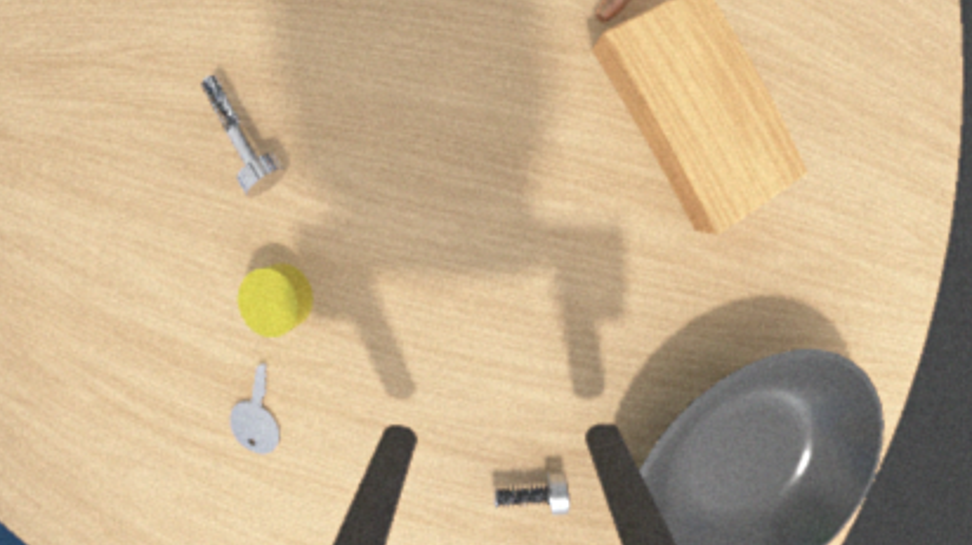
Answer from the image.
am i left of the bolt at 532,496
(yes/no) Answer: Yes.
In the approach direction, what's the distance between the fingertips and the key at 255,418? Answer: 2.0 cm.
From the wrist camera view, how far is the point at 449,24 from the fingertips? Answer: 15.8 cm.
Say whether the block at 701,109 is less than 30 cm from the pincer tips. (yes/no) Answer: Yes.
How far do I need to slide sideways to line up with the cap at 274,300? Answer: 8.5 cm to the left.
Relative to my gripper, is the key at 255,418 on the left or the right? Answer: Left.
